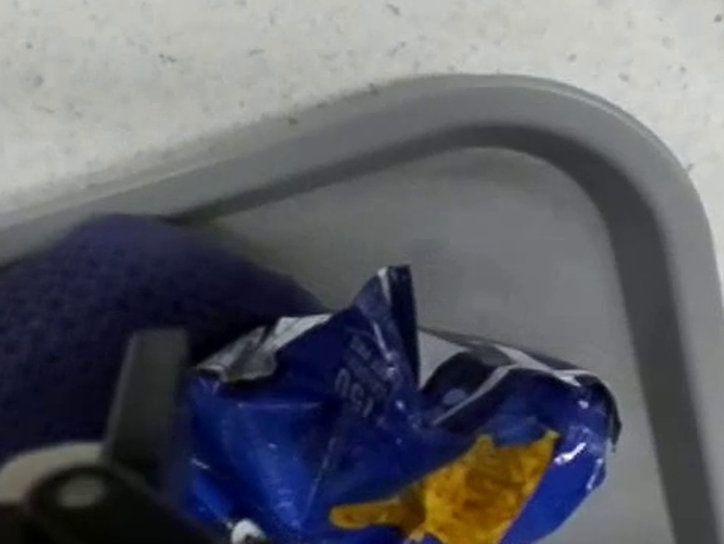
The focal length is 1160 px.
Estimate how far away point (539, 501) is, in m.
0.274
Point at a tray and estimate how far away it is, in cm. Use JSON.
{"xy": [495, 183], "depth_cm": 28.3}
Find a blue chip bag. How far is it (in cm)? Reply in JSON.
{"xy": [403, 444], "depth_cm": 22.8}
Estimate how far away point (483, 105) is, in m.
0.260
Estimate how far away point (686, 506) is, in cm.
31.3
